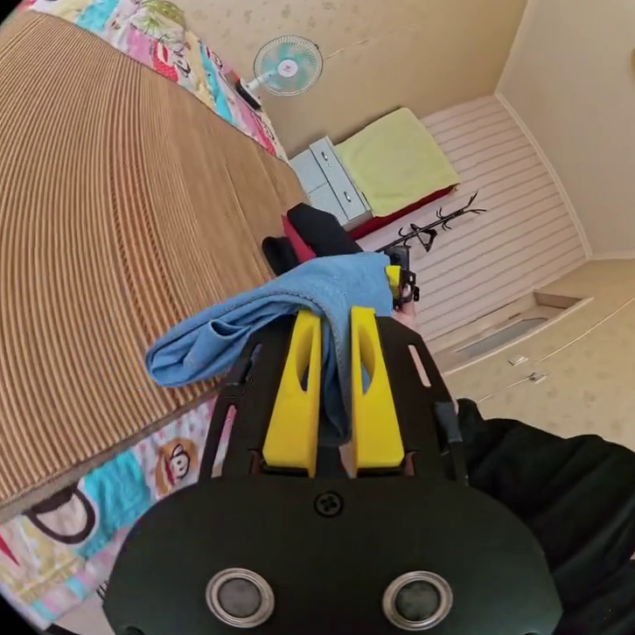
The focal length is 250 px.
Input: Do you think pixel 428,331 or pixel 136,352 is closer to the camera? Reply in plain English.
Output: Comparing pixel 428,331 and pixel 136,352, the smaller distance from the camera belongs to pixel 136,352.
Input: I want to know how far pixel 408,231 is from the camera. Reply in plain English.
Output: Pixel 408,231 appears at a camera distance of 2.41 meters.
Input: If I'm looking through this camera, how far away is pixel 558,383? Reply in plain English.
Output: The distance between the lens and pixel 558,383 is 0.82 meters.
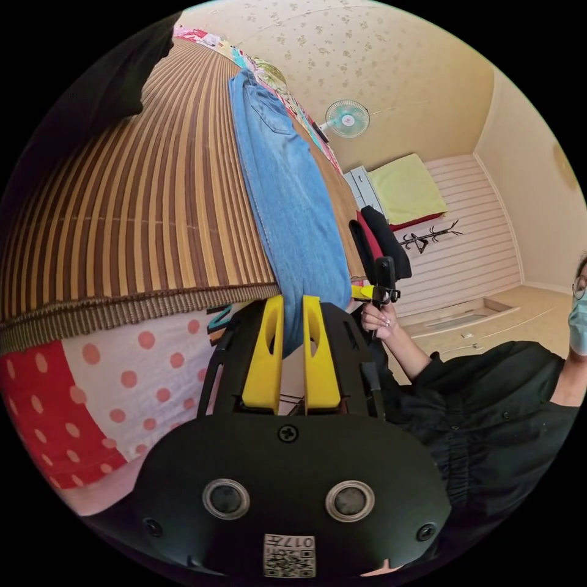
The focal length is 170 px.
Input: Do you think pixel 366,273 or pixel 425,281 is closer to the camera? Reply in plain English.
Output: Comparing pixel 366,273 and pixel 425,281, the smaller distance from the camera belongs to pixel 366,273.
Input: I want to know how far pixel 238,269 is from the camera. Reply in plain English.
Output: Pixel 238,269 appears at a camera distance of 0.14 meters.
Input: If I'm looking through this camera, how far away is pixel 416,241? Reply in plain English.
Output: The distance between the lens and pixel 416,241 is 2.16 meters.
